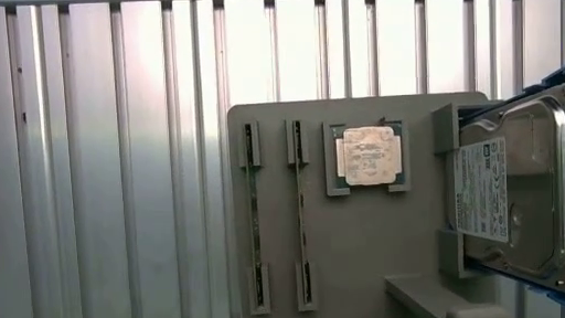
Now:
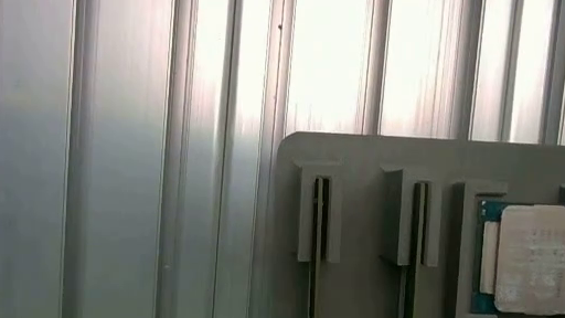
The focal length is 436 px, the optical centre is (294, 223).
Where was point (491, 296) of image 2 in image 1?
[344, 177]
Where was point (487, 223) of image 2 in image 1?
[337, 140]
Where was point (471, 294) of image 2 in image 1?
[335, 178]
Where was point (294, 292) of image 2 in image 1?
[244, 190]
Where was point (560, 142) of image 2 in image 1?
[379, 95]
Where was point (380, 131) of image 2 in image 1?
[280, 101]
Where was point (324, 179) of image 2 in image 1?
[247, 124]
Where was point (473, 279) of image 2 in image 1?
[334, 170]
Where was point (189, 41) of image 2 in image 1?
[173, 67]
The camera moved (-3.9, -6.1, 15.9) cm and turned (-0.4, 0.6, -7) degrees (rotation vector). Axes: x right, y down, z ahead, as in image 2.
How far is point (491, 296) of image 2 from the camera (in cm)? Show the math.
In image 1: (344, 177)
Lens distortion: small
With the camera's turn undone = (344, 177) rotated by (0.4, -0.6, 7) degrees = (345, 180)
Shift in x = 345 - 491 = -146 px
Pixels from centre = 345 - 294 = 51 px
Depth = (focal length * move right - pixels from centre * move ahead) / shift = (436 * (-3.9) - 51 * 15.9) / (-146) = (-1700.4 - 810.9) / (-146) = -2511.3 / (-146) = 17.2 cm
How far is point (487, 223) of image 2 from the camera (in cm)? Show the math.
In image 1: (337, 140)
Lens distortion: small
With the camera's turn undone = (337, 140) rotated by (0.4, -0.6, 7) degrees = (342, 143)
Shift in x = 342 - 487 = -145 px
Pixels from centre = 342 - 294 = 48 px
Depth = (focal length * move right - pixels from centre * move ahead) / shift = (436 * (-3.9) - 48 * 15.9) / (-145) = (-1700.4 - 763.2) / (-145) = -2463.6 / (-145) = 17.0 cm
